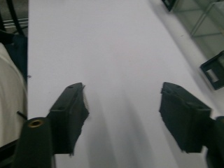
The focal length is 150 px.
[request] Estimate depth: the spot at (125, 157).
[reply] Looks like 11.2 cm.
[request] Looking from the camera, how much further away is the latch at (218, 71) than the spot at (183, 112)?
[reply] About 6.2 cm.
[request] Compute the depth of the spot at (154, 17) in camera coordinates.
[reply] Roughly 19.6 cm from the viewpoint.
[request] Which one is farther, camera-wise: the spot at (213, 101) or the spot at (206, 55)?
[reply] The spot at (206, 55) is farther.
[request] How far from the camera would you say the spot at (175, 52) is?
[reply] That's 16.7 cm.
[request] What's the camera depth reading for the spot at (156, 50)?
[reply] The camera is 16.7 cm from the spot at (156, 50).
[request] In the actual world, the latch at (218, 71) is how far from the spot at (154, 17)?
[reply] 10.3 cm or so.
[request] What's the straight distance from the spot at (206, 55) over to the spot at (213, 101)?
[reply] About 5.2 cm.
